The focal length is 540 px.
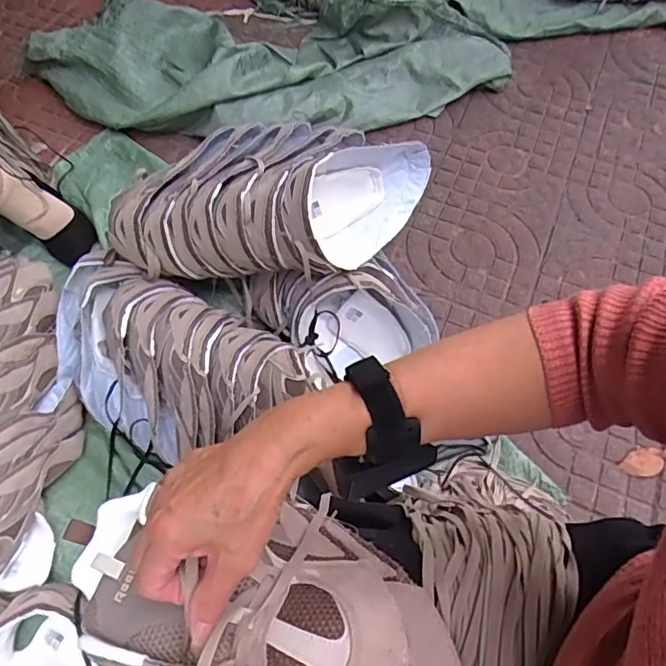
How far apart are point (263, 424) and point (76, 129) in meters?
0.931

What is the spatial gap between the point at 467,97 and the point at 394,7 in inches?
9.04

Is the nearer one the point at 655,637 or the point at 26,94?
the point at 655,637

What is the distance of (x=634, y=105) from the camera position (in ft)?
3.714

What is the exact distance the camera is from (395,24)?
3.510ft

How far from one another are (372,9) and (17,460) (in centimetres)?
99.4

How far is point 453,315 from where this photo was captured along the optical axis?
92.0 cm

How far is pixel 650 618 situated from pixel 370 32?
1.134 meters

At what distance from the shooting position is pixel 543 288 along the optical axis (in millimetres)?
938

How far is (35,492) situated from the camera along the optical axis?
70.2 centimetres

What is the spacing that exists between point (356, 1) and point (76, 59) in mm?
555

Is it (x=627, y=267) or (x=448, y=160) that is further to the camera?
(x=448, y=160)

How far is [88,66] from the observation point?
1.006 metres

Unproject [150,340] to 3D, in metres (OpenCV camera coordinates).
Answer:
(-0.239, 0.008, 0.714)

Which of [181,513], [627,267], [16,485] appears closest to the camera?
[181,513]

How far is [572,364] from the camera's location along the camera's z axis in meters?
0.328

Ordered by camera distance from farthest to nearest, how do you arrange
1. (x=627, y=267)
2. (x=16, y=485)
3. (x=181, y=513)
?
1. (x=627, y=267)
2. (x=16, y=485)
3. (x=181, y=513)

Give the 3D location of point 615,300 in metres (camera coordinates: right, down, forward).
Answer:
(0.169, -0.020, 0.321)

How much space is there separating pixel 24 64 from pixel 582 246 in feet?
3.668

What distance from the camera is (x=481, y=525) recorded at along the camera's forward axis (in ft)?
1.437

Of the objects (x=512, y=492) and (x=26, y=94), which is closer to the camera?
(x=512, y=492)

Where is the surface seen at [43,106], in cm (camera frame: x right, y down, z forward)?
(-56.7, -44.5, 103.9)

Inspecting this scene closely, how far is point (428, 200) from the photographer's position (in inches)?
40.06
